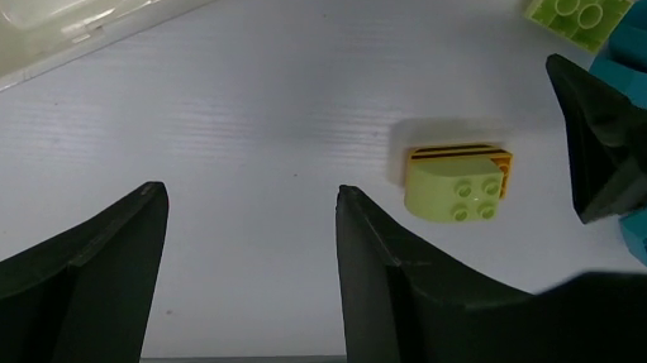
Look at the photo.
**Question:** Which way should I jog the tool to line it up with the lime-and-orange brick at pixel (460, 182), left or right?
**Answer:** Right.

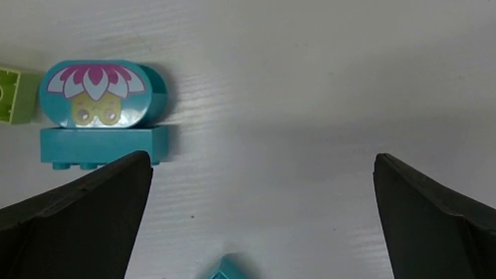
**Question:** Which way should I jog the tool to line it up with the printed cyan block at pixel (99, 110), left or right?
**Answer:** Left.

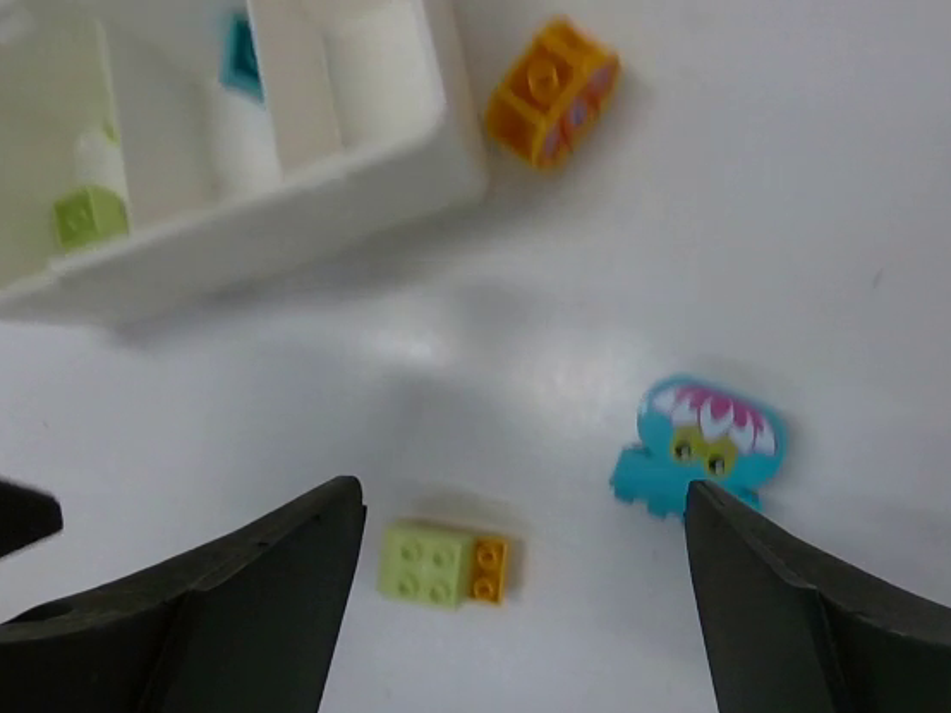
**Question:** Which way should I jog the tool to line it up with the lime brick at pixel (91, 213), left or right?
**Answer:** Left.

